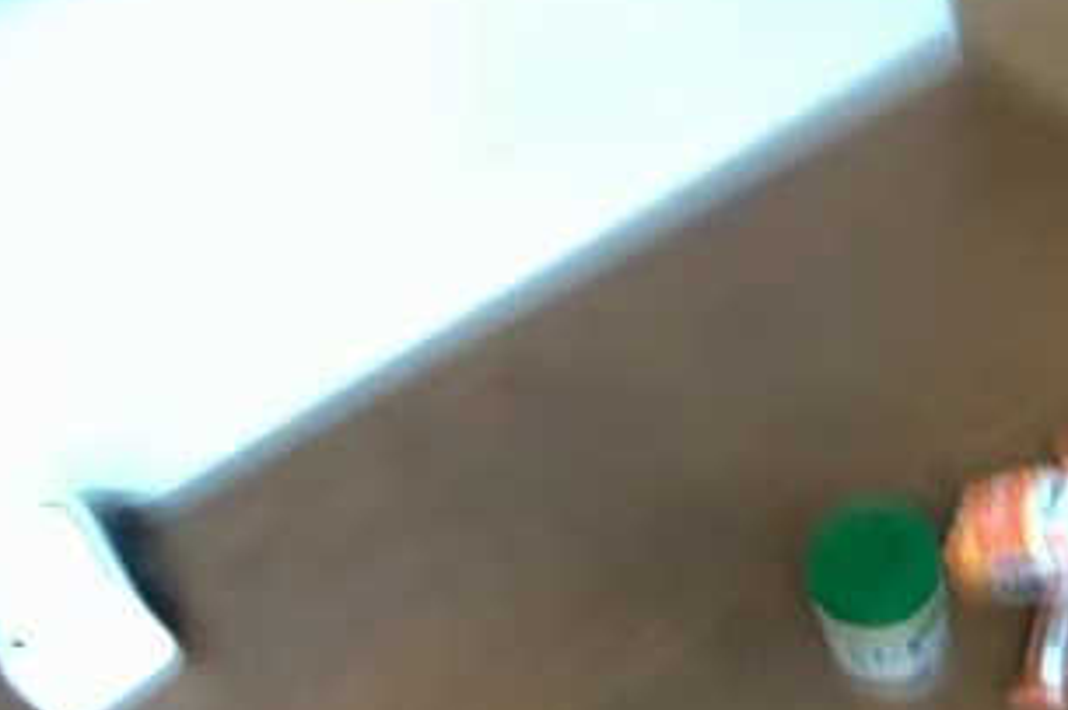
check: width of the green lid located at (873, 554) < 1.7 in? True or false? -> False
